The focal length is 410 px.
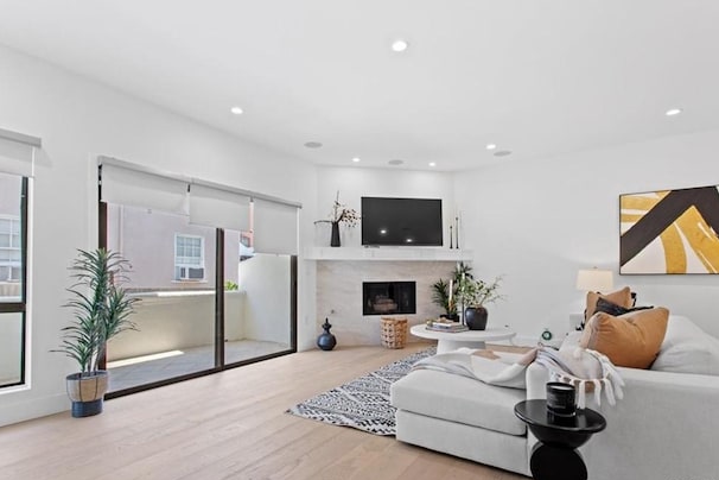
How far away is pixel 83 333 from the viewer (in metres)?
3.24

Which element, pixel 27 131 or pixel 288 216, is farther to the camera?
pixel 288 216

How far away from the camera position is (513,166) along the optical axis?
628 cm

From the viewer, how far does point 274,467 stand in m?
2.28

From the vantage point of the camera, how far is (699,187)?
16.0 ft

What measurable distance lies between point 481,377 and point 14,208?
3589 millimetres

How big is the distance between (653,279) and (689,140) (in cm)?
173

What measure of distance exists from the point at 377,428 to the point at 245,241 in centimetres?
305

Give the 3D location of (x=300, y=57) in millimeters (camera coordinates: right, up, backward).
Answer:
(-448, 1390, -3148)

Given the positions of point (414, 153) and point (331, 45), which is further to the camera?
point (414, 153)

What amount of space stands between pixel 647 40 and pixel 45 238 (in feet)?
15.4

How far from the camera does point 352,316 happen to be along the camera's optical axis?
615 centimetres

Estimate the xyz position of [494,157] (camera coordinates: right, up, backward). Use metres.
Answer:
(1.96, 1.20, -5.99)

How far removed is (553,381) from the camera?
1.92 m

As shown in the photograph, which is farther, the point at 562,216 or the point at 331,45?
the point at 562,216

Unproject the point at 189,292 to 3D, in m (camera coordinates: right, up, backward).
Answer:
(-1.97, -0.61, -4.75)

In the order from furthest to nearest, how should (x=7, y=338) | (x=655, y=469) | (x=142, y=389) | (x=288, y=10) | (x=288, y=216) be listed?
(x=288, y=216), (x=142, y=389), (x=7, y=338), (x=288, y=10), (x=655, y=469)

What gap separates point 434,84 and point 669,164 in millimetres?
3517

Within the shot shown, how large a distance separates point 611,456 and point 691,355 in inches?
24.5

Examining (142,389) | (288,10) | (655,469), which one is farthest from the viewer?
(142,389)

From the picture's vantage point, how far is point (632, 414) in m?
1.86

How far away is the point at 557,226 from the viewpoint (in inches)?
230

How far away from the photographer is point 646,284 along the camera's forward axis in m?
5.12
